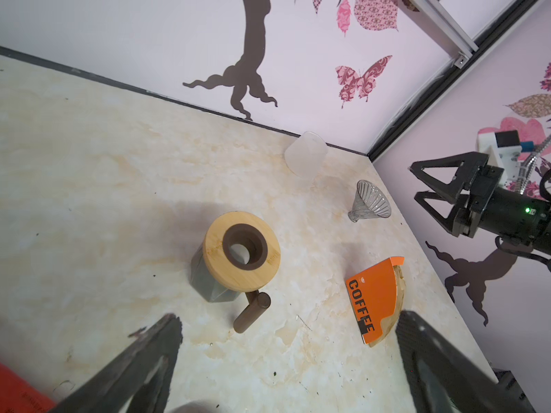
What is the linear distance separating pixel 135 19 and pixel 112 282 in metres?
0.45

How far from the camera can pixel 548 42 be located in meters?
0.53

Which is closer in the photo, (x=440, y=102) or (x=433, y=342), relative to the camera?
(x=433, y=342)

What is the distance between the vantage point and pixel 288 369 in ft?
1.14

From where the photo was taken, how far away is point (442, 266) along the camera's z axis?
0.73m

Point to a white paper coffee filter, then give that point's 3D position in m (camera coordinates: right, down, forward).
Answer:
(305, 154), at (0.077, -0.123, 0.566)

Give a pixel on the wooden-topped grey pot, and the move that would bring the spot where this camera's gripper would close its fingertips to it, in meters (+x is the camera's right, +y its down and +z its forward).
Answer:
(241, 250), offset (-0.050, 0.008, 0.222)

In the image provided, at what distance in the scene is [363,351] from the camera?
0.42 metres

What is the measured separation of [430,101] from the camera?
754mm

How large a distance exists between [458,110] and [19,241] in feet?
3.38

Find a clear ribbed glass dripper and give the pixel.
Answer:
[370,202]

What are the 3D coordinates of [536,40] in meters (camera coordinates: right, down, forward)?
(0.686, -0.408, 0.546)

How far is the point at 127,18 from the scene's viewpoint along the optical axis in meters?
0.44

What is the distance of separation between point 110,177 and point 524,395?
1.02m

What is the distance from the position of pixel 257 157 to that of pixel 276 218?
163 millimetres

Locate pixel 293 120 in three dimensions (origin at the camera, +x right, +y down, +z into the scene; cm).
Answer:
(5.9, -25.9, 72.9)

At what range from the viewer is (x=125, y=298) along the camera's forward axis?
11.98 inches

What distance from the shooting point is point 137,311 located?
303 mm

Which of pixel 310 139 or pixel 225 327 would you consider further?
pixel 310 139
